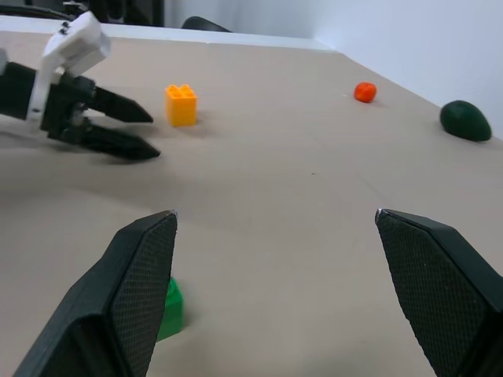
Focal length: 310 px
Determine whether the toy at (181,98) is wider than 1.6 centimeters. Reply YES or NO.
YES.
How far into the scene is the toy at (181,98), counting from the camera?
About 35.9 centimeters.
